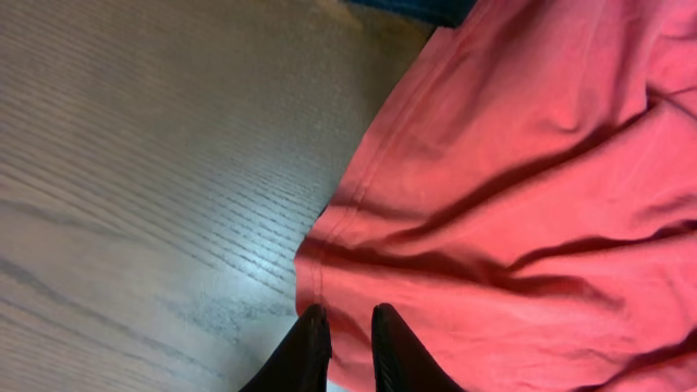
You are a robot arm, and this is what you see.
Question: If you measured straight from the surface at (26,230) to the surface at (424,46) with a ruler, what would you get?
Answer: It comes to 0.288m.

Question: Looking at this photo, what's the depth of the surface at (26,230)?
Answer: Looks like 0.235m.

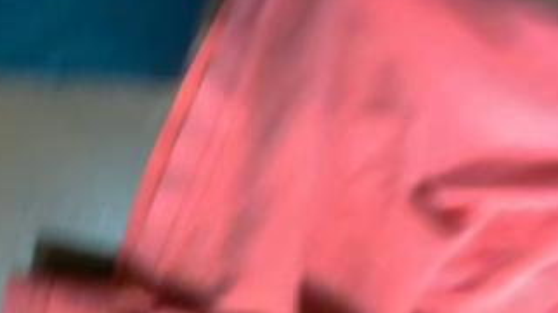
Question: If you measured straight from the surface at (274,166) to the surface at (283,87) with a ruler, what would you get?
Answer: It comes to 0.034m.

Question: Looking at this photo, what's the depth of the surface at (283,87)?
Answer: Looks like 0.238m.

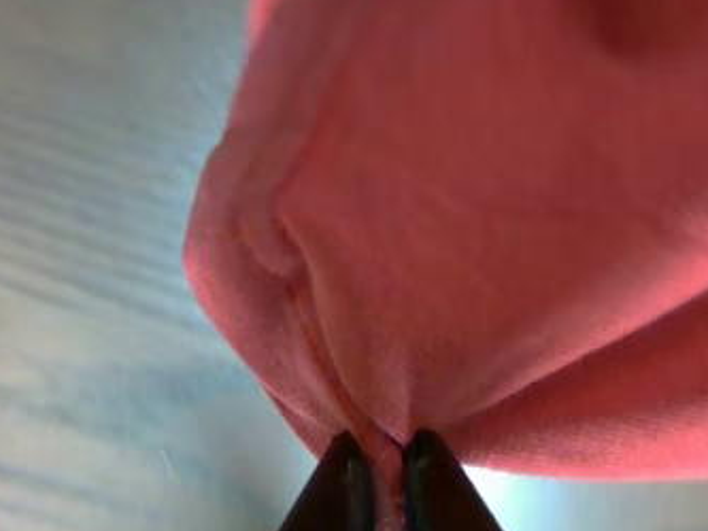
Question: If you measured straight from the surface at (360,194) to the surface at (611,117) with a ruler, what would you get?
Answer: It comes to 0.065m.

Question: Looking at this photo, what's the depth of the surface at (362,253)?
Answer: Looks like 0.178m.

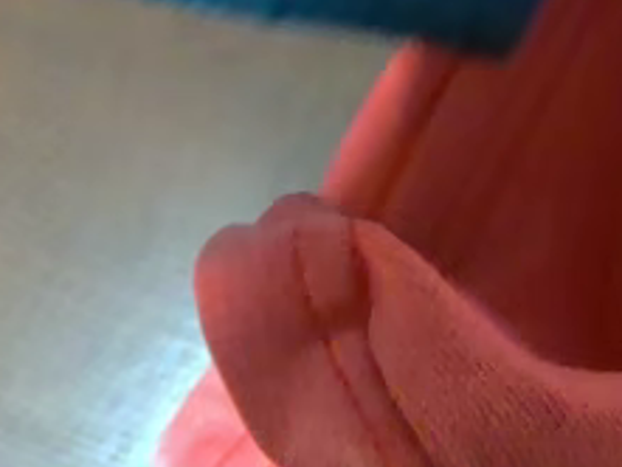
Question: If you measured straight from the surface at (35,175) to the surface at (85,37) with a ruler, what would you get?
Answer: It comes to 0.033m.

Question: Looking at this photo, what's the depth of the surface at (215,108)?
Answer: Looks like 0.206m.

